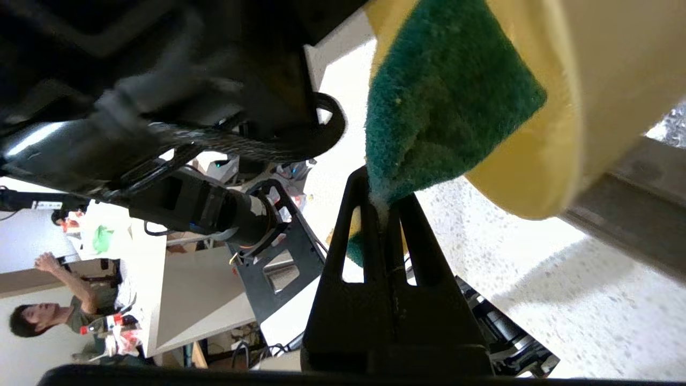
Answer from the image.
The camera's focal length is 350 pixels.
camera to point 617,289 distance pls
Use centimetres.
23.7 cm

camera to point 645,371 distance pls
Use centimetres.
23.0 cm

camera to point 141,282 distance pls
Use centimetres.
141.3 cm

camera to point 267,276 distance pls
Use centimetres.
56.6 cm

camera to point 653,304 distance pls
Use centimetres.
22.3 cm

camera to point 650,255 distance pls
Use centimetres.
22.8 cm

